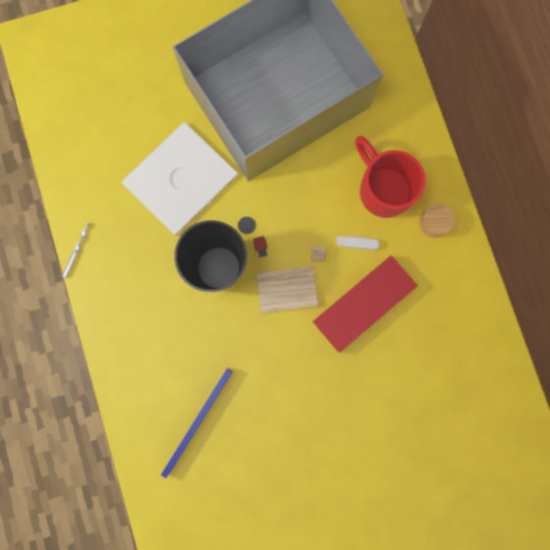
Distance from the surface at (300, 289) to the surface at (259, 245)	82 millimeters
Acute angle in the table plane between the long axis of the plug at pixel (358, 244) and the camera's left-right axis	6°
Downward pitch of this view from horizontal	83°
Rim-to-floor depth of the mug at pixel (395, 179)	62 millimeters
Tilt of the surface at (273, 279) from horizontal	0°
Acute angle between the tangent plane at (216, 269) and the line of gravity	90°
